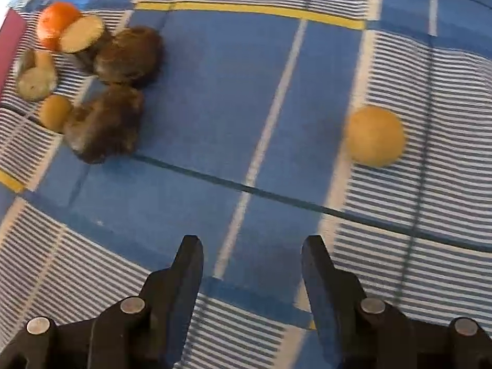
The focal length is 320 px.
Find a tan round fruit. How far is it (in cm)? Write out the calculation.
Position in the image: (376, 140)
Endpoints: (368, 165), (382, 108)
Span in pixels = √((382 - 368)² + (165 - 108)²) = 59 px
Real span ≈ 2.5 cm
Distance = focal length × real span / span in pixels = 320 × 2.5 / 59 = 13.6 cm
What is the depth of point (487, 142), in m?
0.128
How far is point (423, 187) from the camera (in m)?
0.130
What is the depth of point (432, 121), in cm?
13.9
